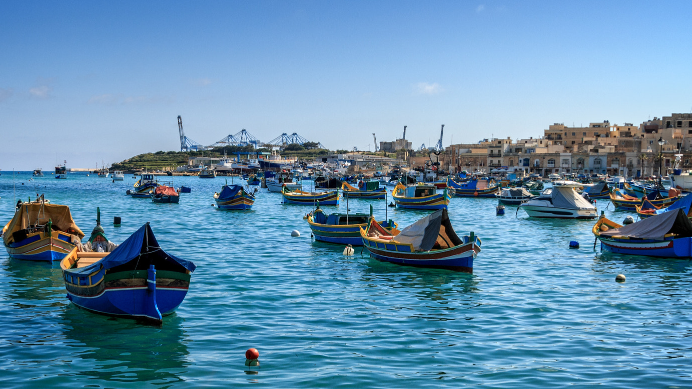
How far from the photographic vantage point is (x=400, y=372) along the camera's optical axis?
14.7 metres

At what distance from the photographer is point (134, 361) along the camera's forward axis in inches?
594

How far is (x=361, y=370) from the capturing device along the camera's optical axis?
14637mm

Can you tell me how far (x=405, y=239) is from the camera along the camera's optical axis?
30.5 m

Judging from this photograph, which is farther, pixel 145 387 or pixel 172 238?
pixel 172 238

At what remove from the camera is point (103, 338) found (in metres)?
16.9

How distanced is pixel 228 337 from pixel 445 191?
55944 mm

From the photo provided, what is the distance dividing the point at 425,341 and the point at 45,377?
9.28 metres

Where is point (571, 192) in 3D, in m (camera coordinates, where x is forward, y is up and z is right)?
(62.48, 0.14, 20.12)

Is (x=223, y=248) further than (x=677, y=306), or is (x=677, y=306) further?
(x=223, y=248)

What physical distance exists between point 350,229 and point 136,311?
67.5 ft

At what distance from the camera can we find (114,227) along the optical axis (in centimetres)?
4853

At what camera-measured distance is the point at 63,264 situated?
71.4 ft

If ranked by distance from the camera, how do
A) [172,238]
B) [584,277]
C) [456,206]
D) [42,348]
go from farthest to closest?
[456,206] → [172,238] → [584,277] → [42,348]

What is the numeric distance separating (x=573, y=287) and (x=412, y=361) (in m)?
12.7

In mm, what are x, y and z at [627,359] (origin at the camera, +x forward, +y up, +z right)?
(16174, -3863, 6529)

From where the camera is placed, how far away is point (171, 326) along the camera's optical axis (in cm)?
1839

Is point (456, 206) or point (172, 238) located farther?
point (456, 206)

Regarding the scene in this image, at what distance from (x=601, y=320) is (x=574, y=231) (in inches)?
1241

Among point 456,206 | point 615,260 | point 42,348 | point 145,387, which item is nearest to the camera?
point 145,387

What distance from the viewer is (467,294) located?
24.3m

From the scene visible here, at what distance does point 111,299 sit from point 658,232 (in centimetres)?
2733

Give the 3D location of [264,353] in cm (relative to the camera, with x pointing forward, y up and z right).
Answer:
(1592, -383, -195)
